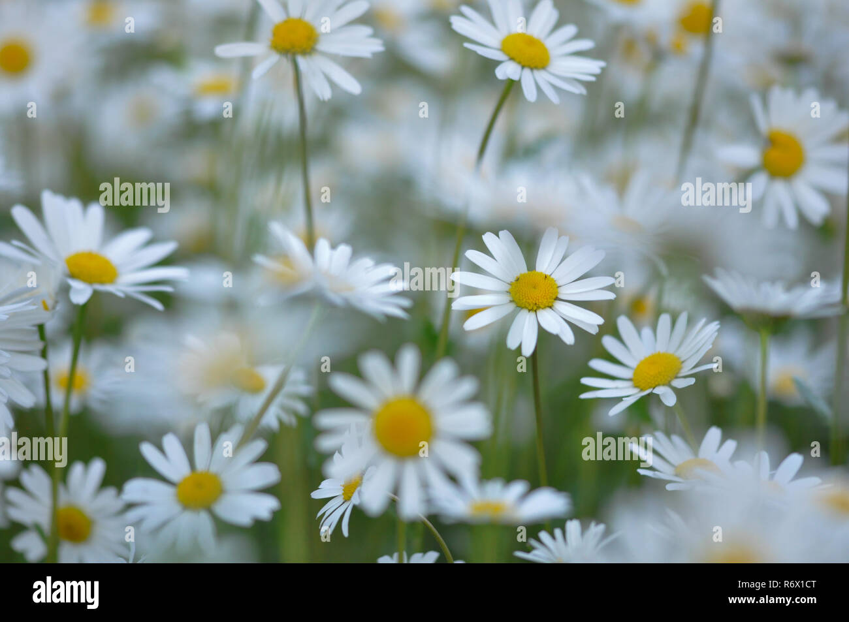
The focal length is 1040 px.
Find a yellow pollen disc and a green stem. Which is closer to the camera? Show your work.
Yellow pollen disc: at (402, 426), depth ≈ 25.7 cm
Green stem: at (464, 215), depth ≈ 36.2 cm
Comparison: 25.7 < 36.2
Answer: yellow pollen disc
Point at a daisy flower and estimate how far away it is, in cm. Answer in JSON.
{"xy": [404, 427], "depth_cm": 25.8}
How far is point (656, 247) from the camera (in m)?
0.40
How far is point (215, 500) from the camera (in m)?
0.31
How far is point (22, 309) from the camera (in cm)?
30.9
